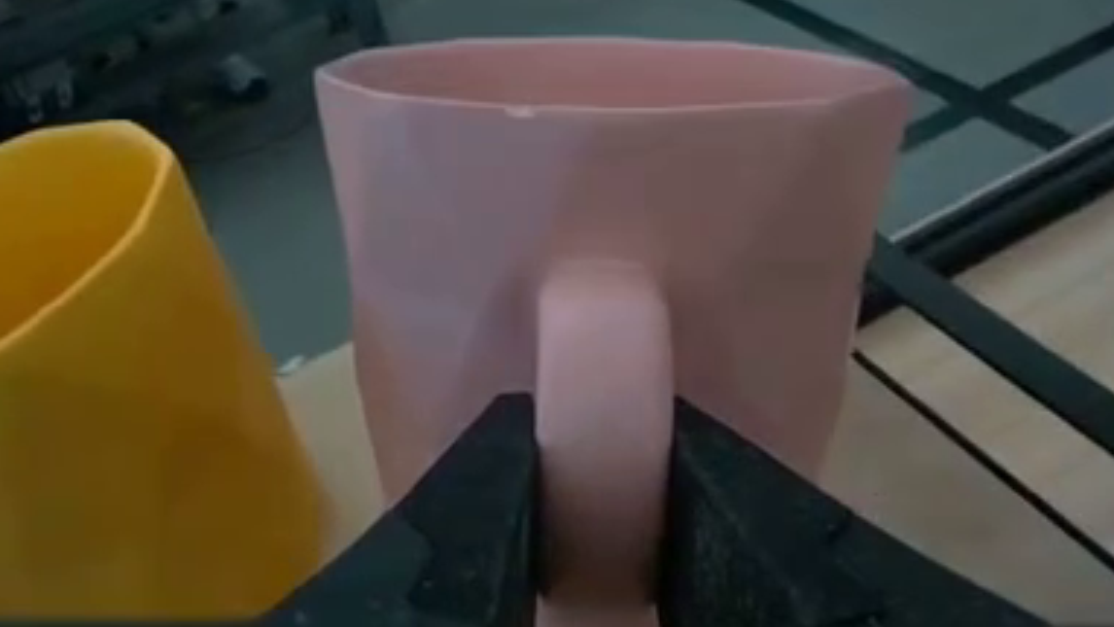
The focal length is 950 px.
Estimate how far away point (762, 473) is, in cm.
8.3
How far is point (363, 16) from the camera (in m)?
2.835
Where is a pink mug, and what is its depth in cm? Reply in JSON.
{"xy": [610, 193], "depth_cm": 10.9}
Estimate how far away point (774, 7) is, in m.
2.515
